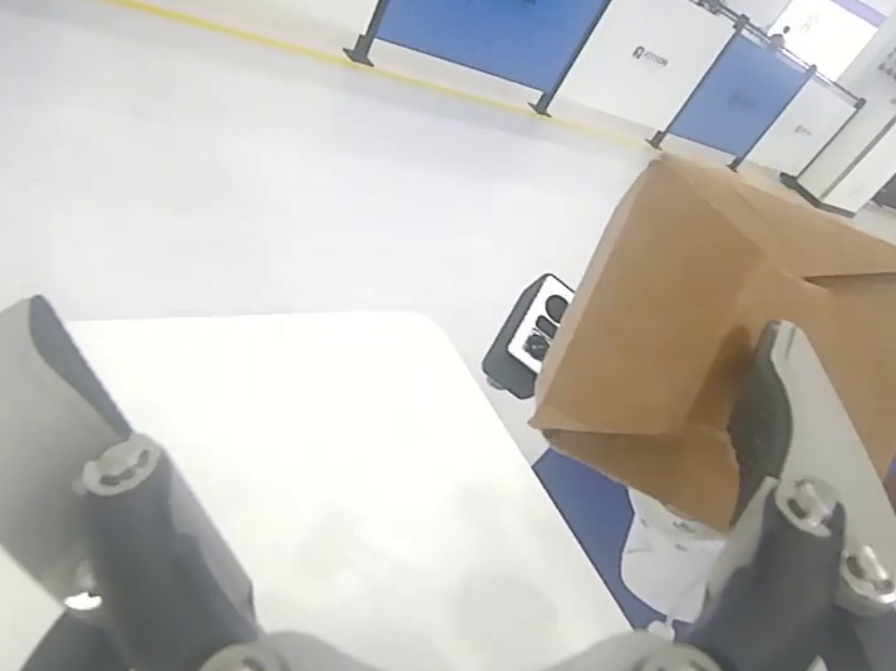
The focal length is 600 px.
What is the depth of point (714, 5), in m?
4.09
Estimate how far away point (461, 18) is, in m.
3.35
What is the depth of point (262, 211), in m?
1.93
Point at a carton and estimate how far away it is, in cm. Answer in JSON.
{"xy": [694, 302], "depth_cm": 14.2}
